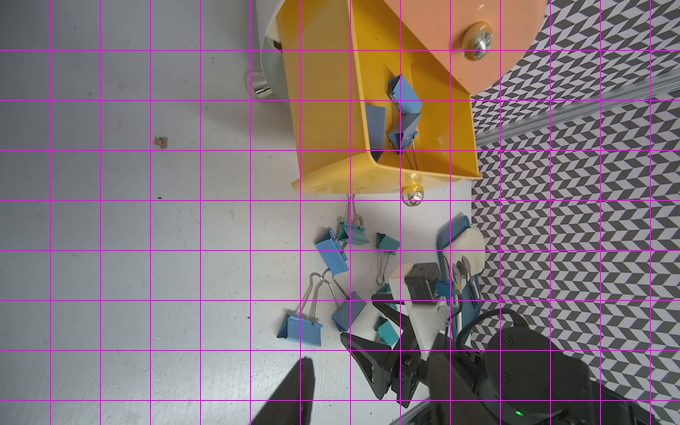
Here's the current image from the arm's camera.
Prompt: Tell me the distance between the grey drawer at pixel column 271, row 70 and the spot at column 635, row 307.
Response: 90.5 centimetres

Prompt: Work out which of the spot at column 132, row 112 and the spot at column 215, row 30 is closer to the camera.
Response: The spot at column 132, row 112

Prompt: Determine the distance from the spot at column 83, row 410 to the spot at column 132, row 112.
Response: 20.5 centimetres

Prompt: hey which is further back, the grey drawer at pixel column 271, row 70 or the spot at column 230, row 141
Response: The spot at column 230, row 141

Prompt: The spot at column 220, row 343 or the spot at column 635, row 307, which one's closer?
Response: The spot at column 220, row 343

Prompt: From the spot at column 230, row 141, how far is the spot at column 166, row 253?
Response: 11.7 centimetres

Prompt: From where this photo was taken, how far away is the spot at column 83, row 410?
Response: 16.3 centimetres

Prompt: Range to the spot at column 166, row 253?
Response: 20.2 centimetres

